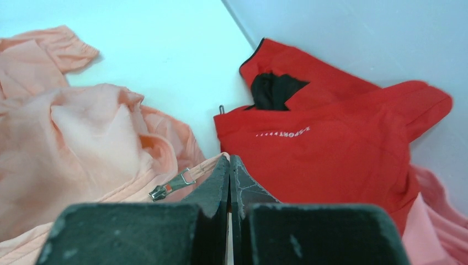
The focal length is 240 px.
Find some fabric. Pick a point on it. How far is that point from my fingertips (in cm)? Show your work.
Where the fingertips would meet: pixel (230, 160), depth ≈ 15.0 cm
Fabric: pixel (322, 151), depth ≈ 37.5 cm
Ahead = object depth − fingertip depth = 37.5 − 15.0 = 22.5 cm
Right of the fingertips ≈ 14.3 cm
Down from the fingertips ≈ 1.2 cm
Total distance = √(ahead² + right² + down²) = √(22.5² + 14.3² + 1.2²) = 26.7 cm
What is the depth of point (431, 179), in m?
0.398
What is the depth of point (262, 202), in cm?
7.7
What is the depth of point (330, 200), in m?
0.331
